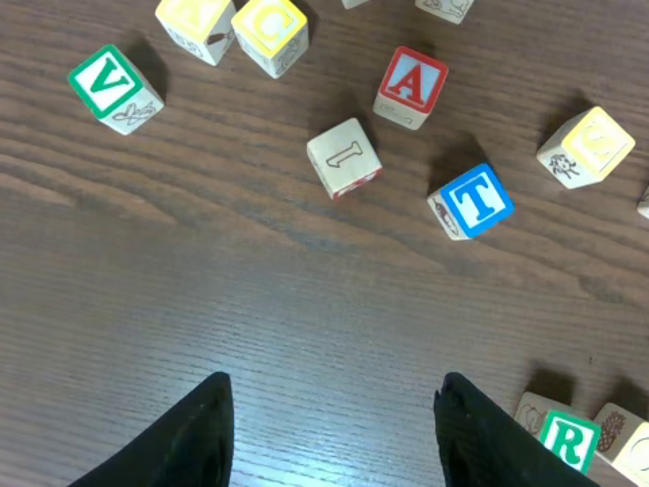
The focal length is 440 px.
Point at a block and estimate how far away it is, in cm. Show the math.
Pixel: (110, 85)
Opposite edges: (90, 110), (139, 72)
Size in the image = sqrt((139 - 90)^2 + (110 - 72)^2) = 62 px
Actual size: about 3.2 cm
Depth = focal length * actual size / size in the image = 440 * 3.2 / 62 = 22.7 cm
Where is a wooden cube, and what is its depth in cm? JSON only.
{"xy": [645, 455], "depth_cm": 22.8}
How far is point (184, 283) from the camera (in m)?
0.254
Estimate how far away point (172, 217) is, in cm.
25.4
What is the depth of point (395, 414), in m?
0.255
